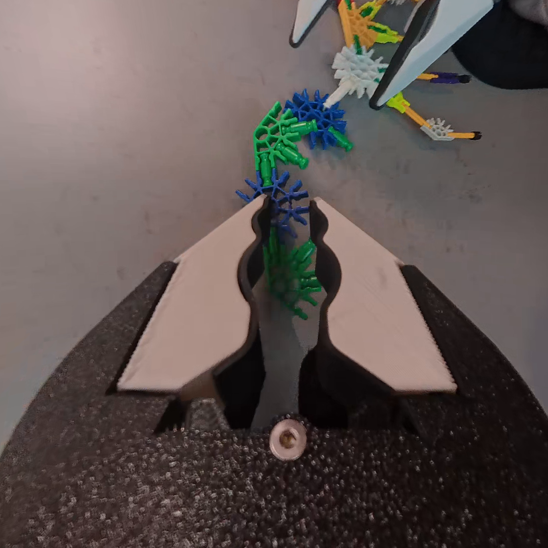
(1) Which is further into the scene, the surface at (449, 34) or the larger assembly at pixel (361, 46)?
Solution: The larger assembly at pixel (361, 46).
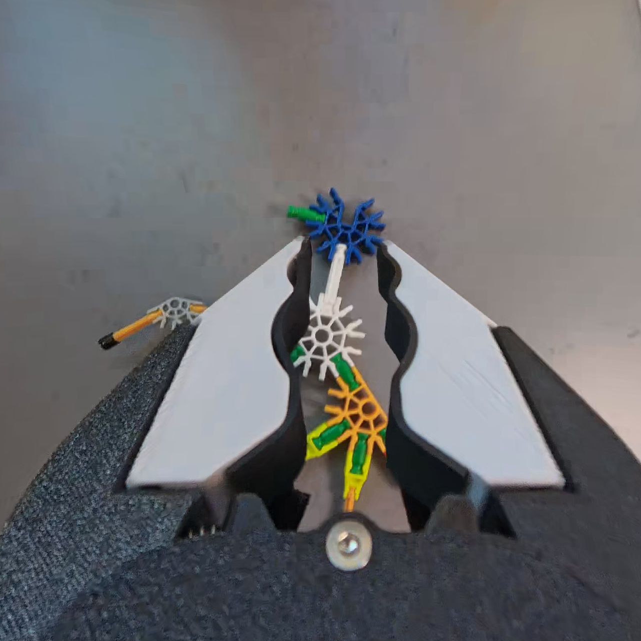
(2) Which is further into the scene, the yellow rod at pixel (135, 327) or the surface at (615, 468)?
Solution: The yellow rod at pixel (135, 327).
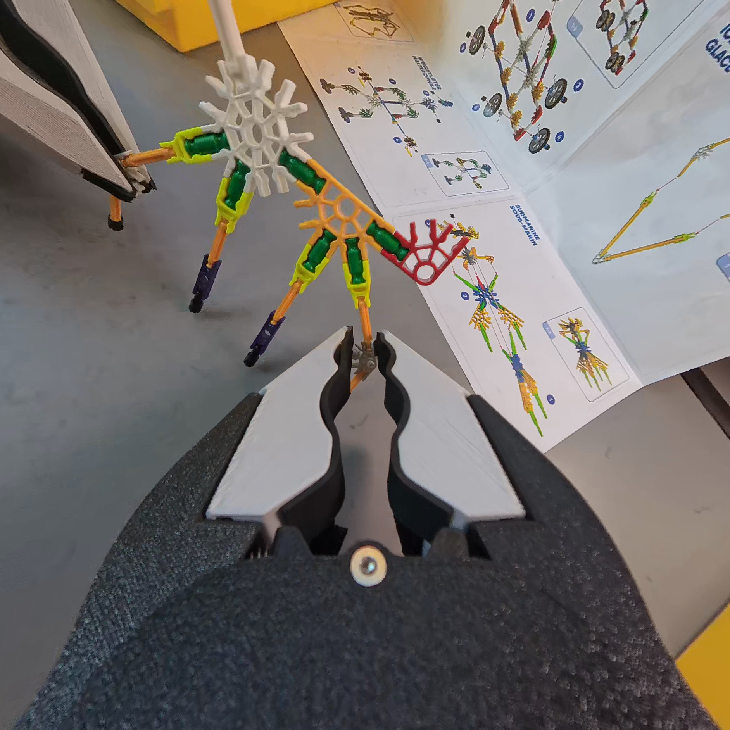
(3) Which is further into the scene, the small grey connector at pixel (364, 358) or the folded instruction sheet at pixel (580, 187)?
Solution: The folded instruction sheet.
